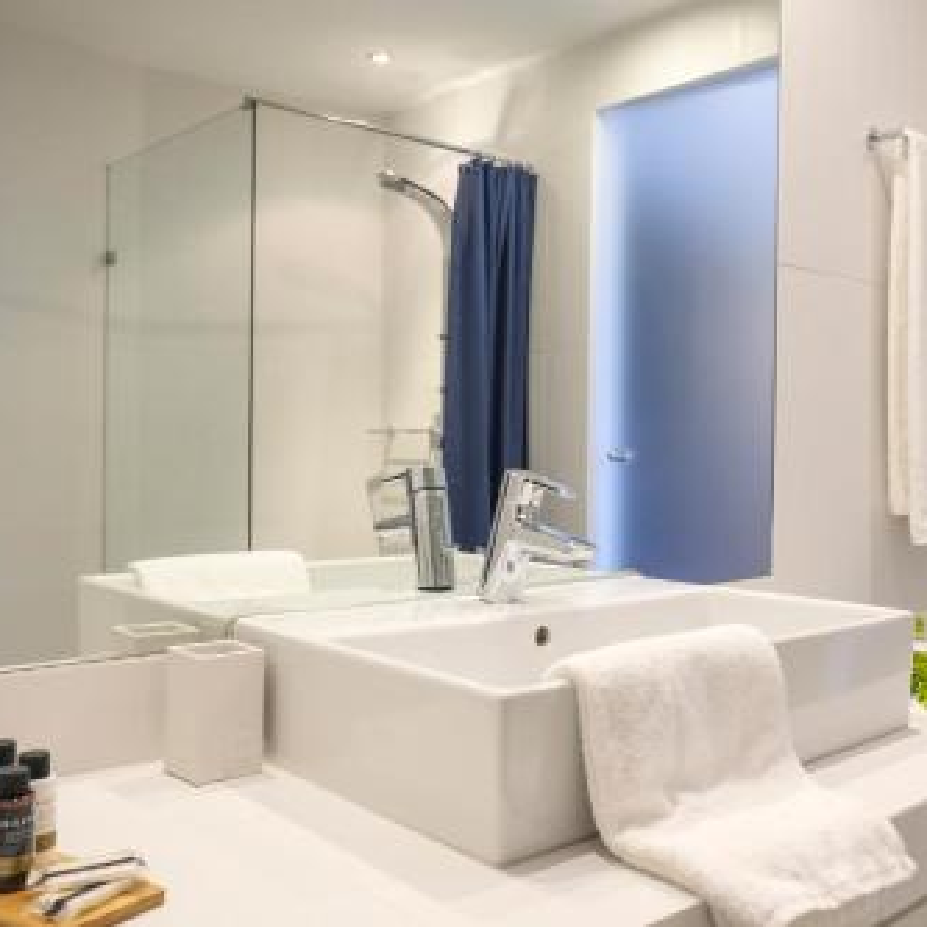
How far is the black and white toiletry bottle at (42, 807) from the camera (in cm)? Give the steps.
Edges: (32, 748), (52, 850)
Physical size ≈ 8.3 cm
Size in pixels = √((52 − 32)² + (850 − 748)²) = 104 px
Focal length ≈ 1060 px
Distance = focal length × physical size ÷ size in pixels = 1060 × 8.3 ÷ 104 = 84.6 cm
